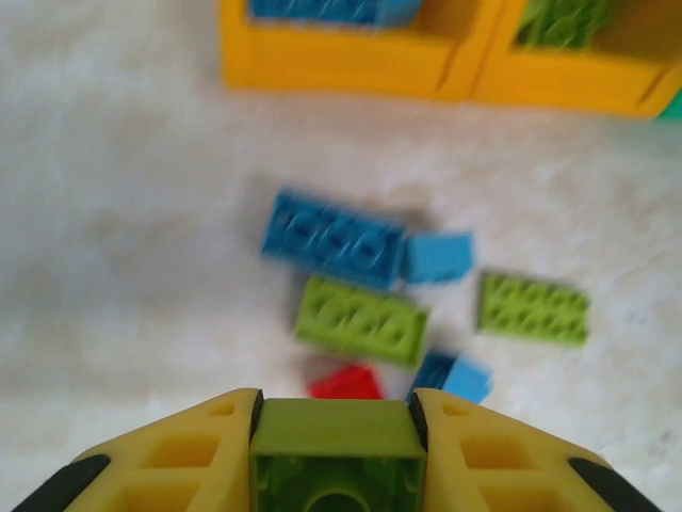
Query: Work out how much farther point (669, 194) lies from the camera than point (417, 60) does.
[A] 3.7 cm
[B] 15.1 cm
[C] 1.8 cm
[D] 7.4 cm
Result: [D] 7.4 cm
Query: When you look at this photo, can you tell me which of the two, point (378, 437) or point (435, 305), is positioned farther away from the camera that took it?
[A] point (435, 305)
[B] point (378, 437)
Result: [A] point (435, 305)
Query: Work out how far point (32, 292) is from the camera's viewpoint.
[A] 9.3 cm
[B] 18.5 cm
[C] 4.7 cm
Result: [B] 18.5 cm
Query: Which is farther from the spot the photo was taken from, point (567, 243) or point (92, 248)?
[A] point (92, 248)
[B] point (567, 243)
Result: [B] point (567, 243)
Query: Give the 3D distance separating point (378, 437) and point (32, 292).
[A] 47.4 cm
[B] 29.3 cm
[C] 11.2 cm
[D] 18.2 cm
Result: [D] 18.2 cm
